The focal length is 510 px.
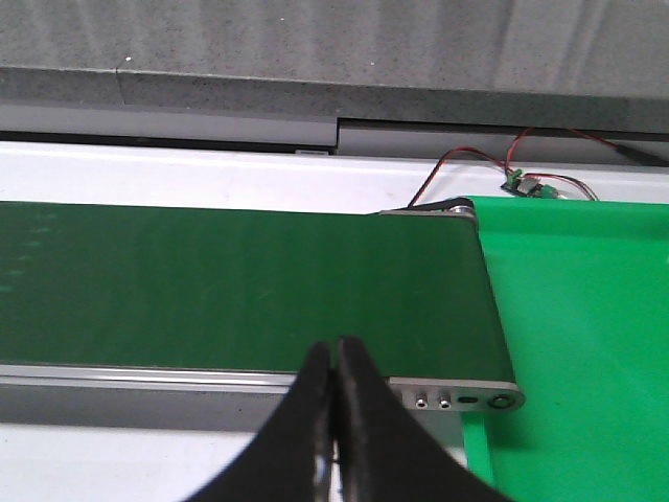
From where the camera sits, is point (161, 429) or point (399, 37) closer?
point (161, 429)

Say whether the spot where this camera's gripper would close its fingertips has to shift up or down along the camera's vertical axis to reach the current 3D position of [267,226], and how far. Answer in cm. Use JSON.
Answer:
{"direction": "up", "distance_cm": 4.1}

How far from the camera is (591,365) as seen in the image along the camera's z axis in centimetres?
38.5

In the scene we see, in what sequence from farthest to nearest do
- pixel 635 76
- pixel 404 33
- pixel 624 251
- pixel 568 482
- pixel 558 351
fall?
pixel 404 33, pixel 635 76, pixel 624 251, pixel 558 351, pixel 568 482

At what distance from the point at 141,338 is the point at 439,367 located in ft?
0.595

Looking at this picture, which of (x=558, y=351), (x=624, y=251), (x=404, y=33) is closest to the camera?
(x=558, y=351)

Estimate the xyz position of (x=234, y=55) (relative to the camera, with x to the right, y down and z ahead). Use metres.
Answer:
(-0.103, -0.195, 0.551)

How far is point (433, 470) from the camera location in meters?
0.066

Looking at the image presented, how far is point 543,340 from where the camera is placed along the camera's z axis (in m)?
0.401

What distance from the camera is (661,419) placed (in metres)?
0.354

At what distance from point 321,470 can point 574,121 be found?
21.41 inches

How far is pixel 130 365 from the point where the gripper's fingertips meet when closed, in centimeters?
22.6

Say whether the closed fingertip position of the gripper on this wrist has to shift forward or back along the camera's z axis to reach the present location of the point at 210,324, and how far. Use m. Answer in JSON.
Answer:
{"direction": "forward", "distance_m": 0.209}

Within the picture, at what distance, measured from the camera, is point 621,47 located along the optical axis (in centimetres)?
59.5

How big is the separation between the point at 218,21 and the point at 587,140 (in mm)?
444

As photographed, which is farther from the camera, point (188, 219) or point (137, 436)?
point (188, 219)

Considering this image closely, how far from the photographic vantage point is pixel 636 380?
37.6cm

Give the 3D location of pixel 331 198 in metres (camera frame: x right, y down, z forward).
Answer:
(0.001, -0.042, 0.528)

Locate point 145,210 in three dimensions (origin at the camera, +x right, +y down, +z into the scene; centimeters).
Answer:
(-14.4, -2.2, 40.2)

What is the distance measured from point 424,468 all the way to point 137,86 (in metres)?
0.537

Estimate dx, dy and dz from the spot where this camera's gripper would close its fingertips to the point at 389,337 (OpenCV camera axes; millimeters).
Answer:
(33, 30, 205)

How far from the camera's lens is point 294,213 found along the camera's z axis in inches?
15.94

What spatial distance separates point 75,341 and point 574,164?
0.525 metres

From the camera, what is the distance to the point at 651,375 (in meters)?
0.379

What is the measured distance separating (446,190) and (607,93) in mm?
179

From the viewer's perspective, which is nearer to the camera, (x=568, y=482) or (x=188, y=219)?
(x=568, y=482)

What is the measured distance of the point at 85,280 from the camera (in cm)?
34.9
